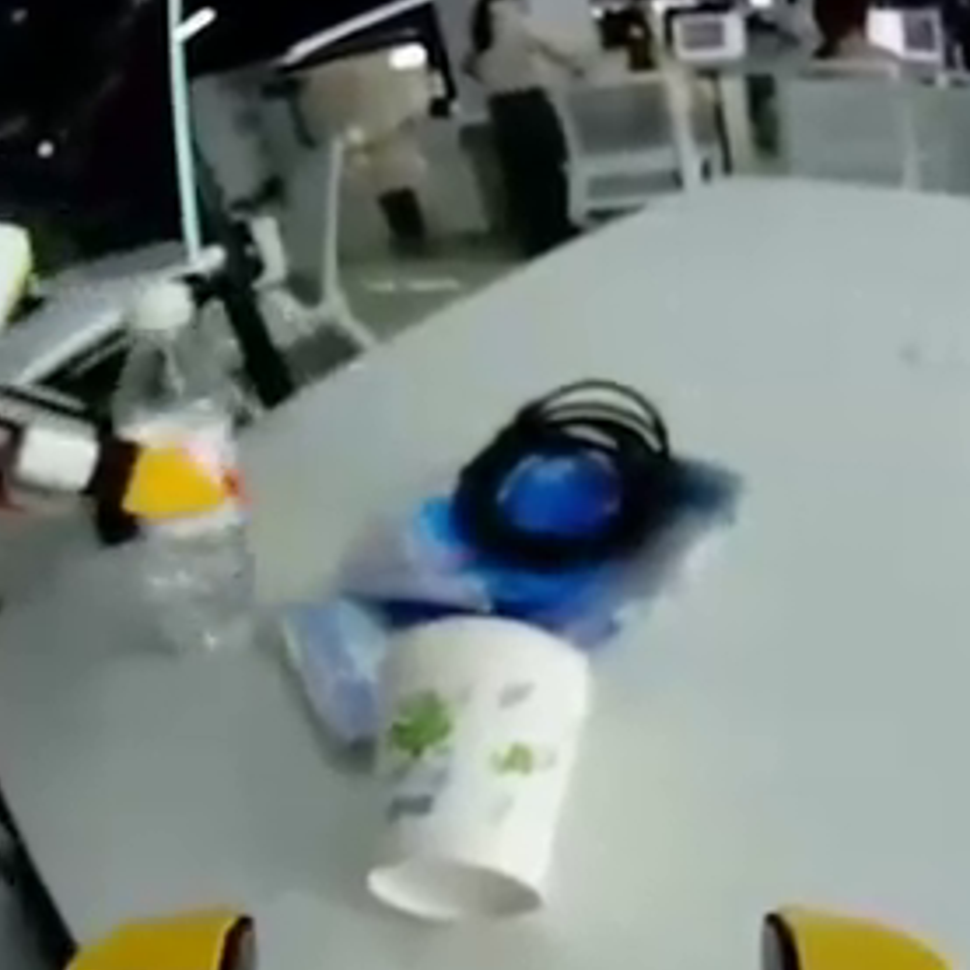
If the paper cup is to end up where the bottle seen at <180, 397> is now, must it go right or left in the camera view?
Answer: Left.
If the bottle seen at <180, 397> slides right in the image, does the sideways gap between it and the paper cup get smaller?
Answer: Yes.
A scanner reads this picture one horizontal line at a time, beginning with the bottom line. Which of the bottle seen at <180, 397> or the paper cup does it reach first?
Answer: The paper cup.
